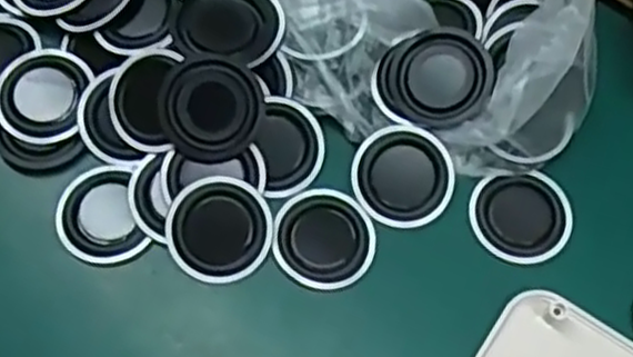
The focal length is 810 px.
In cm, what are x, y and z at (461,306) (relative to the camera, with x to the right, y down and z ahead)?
(5.3, 4.7, 29.6)

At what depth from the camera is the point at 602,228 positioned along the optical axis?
12.22 inches

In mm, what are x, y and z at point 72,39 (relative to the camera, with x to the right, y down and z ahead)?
(-99, -56, 331)

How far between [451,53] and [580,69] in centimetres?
4.8

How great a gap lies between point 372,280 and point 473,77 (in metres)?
0.086

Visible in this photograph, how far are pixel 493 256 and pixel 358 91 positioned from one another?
0.082 metres

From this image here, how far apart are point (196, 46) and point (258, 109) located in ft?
0.110

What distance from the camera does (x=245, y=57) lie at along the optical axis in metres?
0.310

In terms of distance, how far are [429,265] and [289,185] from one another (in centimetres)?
6.1

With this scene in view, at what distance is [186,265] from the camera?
30.0 cm

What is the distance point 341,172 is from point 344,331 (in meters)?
0.063

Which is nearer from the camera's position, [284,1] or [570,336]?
[570,336]

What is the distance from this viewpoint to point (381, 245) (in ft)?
1.004

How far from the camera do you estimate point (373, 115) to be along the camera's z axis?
322 mm

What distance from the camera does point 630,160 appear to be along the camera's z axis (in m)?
0.322

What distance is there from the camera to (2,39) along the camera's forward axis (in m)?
0.345

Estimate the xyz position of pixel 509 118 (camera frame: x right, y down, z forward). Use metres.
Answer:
(0.069, -0.022, 0.292)

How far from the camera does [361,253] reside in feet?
1.000

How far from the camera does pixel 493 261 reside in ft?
0.997
